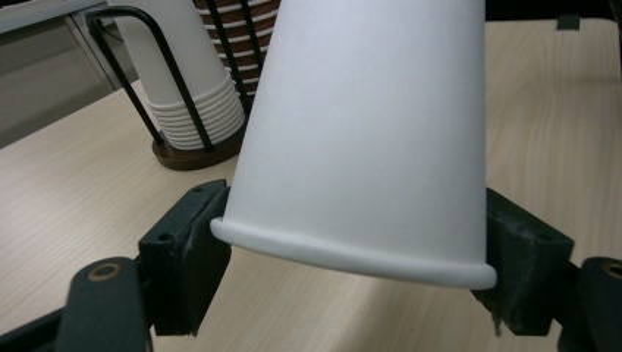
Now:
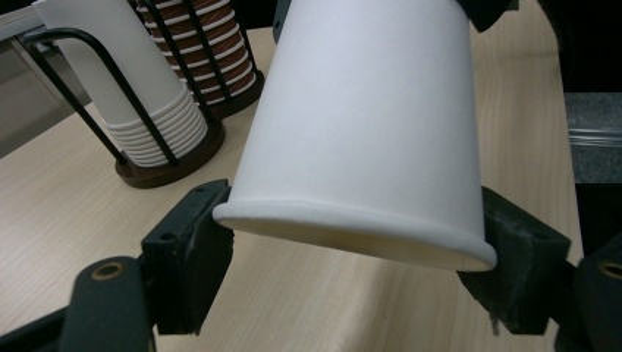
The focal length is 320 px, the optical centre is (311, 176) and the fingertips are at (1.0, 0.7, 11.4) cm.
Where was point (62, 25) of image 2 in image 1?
[124, 4]
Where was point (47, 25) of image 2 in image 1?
[109, 3]
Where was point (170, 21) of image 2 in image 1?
[223, 9]
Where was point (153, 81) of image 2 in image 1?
[200, 66]
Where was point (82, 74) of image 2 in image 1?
[135, 51]
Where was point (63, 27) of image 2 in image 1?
[125, 5]
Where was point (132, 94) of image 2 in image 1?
[179, 77]
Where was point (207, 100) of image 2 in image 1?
[247, 90]
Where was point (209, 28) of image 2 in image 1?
[258, 20]
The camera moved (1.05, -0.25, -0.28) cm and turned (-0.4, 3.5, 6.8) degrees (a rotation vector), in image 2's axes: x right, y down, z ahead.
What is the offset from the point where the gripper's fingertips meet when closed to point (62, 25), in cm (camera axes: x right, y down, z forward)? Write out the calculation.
In image 1: (124, 4)
Lens distortion: small, but there's too little parallax to triangulate reliably
Estimated depth ≈ 20.5 cm
Right of the camera ≈ -16.1 cm
Down from the camera ≈ -9.8 cm
Offset = (right, down, depth) - fingertips = (-16.1, -9.8, 20.5) - (1.0, 0.7, 11.4) = (-17.1, -10.5, 9.1) cm
If I closed now, would that point be between the fingertips? no
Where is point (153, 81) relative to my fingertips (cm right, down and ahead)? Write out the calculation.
In image 1: (200, 66)
Lens distortion: small, but there's too little parallax to triangulate reliably
Estimated depth ≈ 24.5 cm
Right of the camera ≈ -12.2 cm
Down from the camera ≈ -7.4 cm
Offset = (right, down, depth) - fingertips = (-12.2, -7.4, 24.5) - (1.0, 0.7, 11.4) = (-13.2, -8.1, 13.1) cm
If I closed now, would that point be between the fingertips? no
